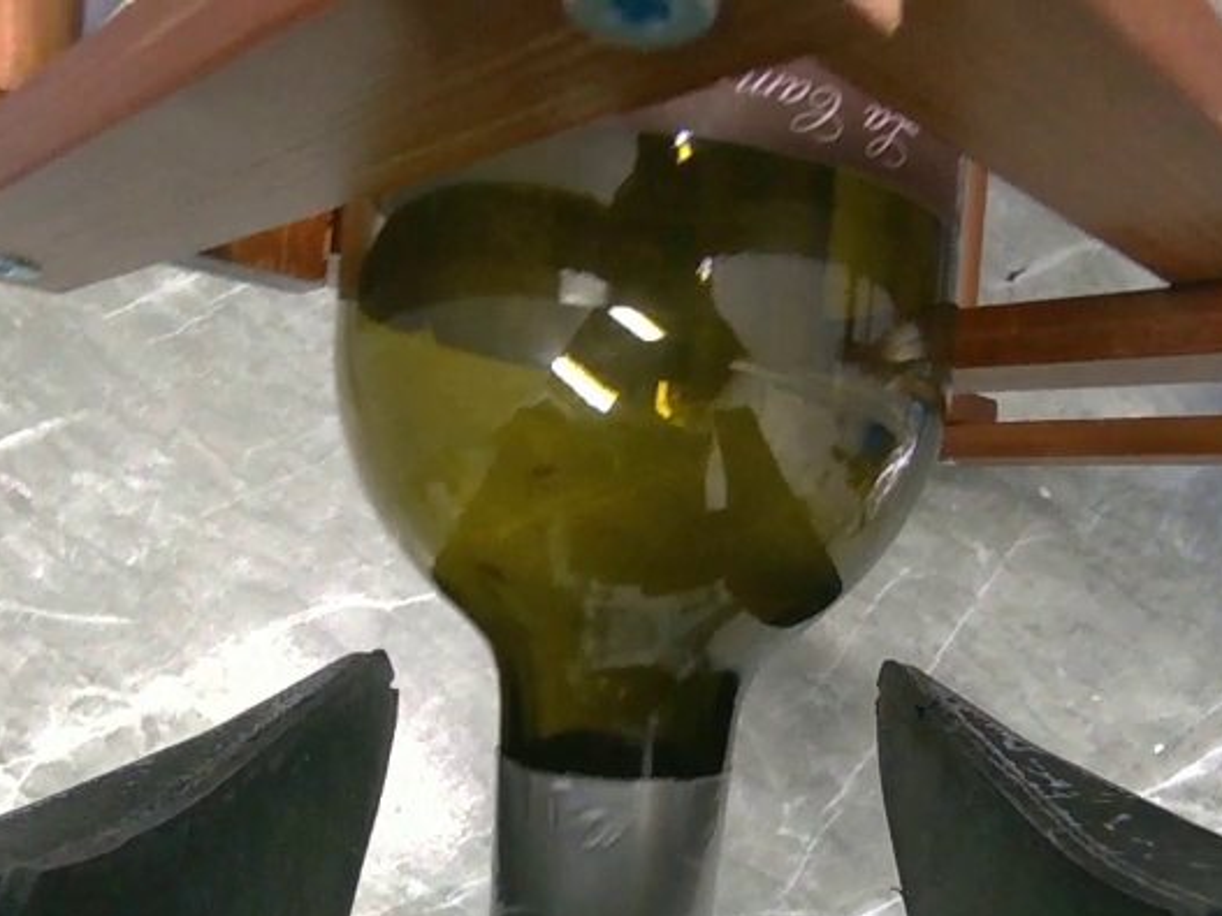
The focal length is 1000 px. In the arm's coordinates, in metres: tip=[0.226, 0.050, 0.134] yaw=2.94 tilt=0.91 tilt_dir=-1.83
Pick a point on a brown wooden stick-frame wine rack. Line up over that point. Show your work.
Brown wooden stick-frame wine rack: at (1176, 142)
Going straight down, the gripper lands at: (633, 680)
Gap right in the image ≈ 0.043 m
Gap up in the image ≈ 0.052 m
Image right, in the arm's axes = (cos(yaw), sin(yaw)) = (cos(2.94), sin(2.94)) = (-0.980, 0.200)
Image up, in the arm's axes = (-sin(yaw), cos(yaw)) = (-0.200, -0.980)
Move = gap right × image right + gap up × image up = 0.043 × (-0.980, 0.200) + 0.052 × (-0.200, -0.980) = (-0.053, -0.042) m
Target = tip + move = (0.226, 0.050) + (-0.053, -0.042) = (0.173, 0.008) m
Length of the move = √((-0.053)² + (-0.042)²) = 0.068 m
Lined up already (within 0.02 m)? 0.068 ≥ 0.02, so no
